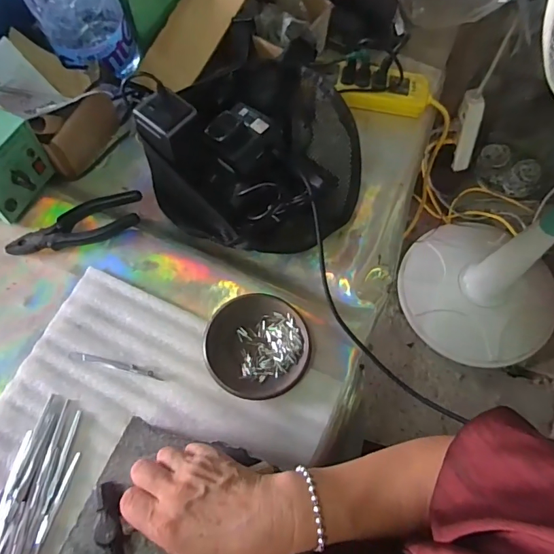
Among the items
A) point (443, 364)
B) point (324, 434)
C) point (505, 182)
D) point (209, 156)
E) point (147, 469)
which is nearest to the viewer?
point (147, 469)

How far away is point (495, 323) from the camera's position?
0.997m

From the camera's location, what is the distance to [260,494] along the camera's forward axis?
318 mm

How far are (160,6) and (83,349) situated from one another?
47.1cm

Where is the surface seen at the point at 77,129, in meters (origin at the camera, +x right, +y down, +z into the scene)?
(-0.251, -0.185, 0.541)

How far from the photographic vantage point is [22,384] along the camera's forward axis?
1.510ft

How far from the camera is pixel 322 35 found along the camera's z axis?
647mm

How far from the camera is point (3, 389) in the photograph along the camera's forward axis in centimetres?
45.7

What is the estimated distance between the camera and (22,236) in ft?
1.723

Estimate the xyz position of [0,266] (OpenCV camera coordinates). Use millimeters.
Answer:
(-336, -13, 516)

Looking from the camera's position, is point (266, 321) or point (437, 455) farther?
point (266, 321)

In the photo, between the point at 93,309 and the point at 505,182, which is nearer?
the point at 93,309

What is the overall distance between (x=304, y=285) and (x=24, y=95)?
1.425 ft

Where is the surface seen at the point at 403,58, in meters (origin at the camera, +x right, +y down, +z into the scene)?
(0.191, -0.330, 0.668)

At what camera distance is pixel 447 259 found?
1.089m

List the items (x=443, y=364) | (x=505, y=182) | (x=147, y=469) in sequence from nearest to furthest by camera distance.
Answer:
(x=147, y=469)
(x=443, y=364)
(x=505, y=182)

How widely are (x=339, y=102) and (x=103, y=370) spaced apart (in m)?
0.410

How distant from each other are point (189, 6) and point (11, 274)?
1.409 ft

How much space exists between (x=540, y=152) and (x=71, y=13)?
1182 mm

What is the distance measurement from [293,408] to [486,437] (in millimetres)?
194

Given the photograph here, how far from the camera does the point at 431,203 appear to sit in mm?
1095

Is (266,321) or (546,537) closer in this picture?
(546,537)

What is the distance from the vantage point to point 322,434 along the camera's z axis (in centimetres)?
44.9
